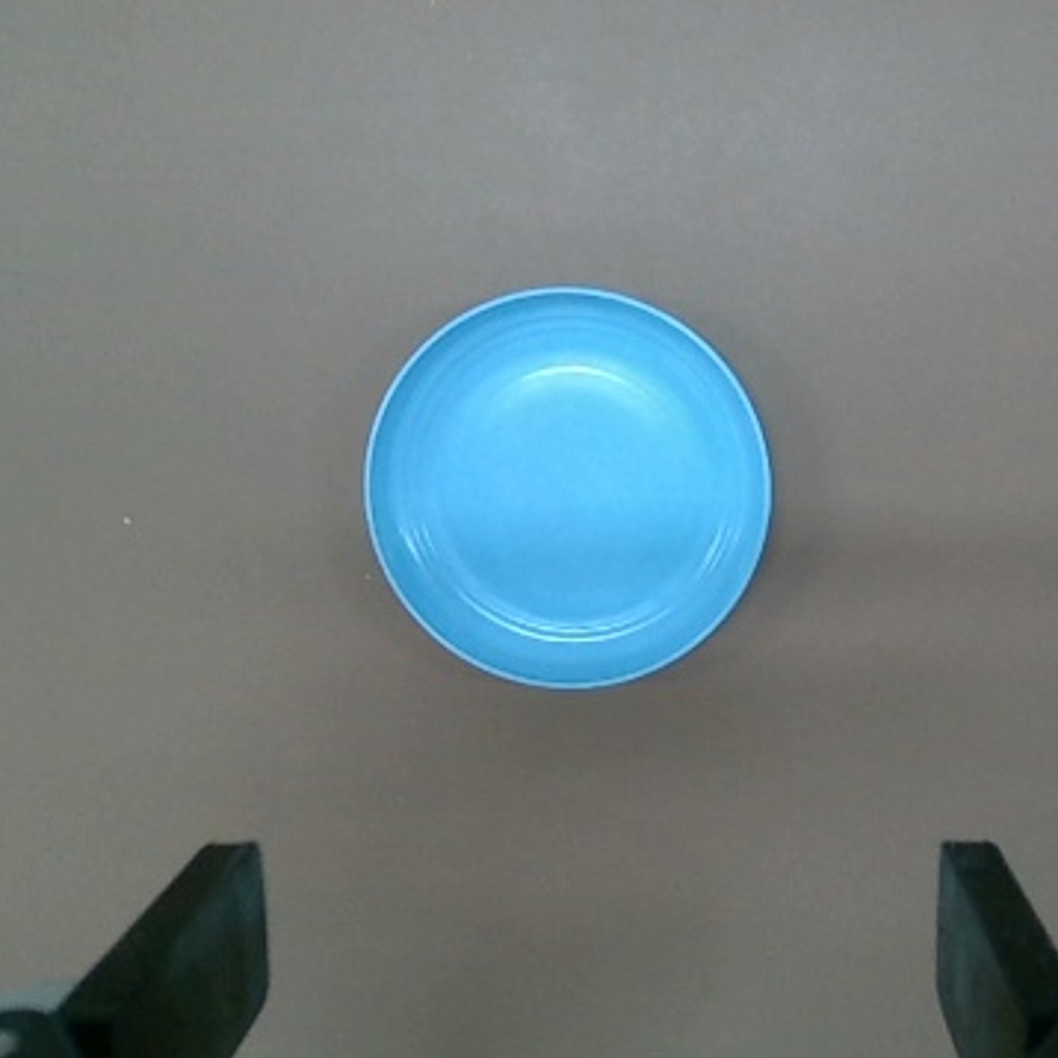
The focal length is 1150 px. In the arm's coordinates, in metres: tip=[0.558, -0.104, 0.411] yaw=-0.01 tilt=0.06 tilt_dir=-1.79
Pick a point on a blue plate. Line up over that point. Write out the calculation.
Blue plate: pixel (571, 492)
Where the gripper would land: (668, 435)
Error right in the picture ≈ -0.049 m
Error up in the picture ≈ -0.027 m
Picture right, in the arm's axes = (cos(yaw), sin(yaw)) = (cos(-0.01), sin(-0.01)) = (1.000, -0.010)
Picture up, in the arm's axes = (-sin(yaw), cos(yaw)) = (0.010, 1.000)
Move = error right × picture right + error up × picture up = -0.049 × (1.000, -0.010) + (-0.027) × (0.010, 1.000) = (-0.049, -0.027) m
Target = tip + move = (0.558, -0.104) + (-0.049, -0.027) = (0.509, -0.131) m
Distance to move = √((-0.049)² + (-0.027)²) = 0.056 m
Already lined up (within 0.02 m)? 0.056 ≥ 0.02, so no
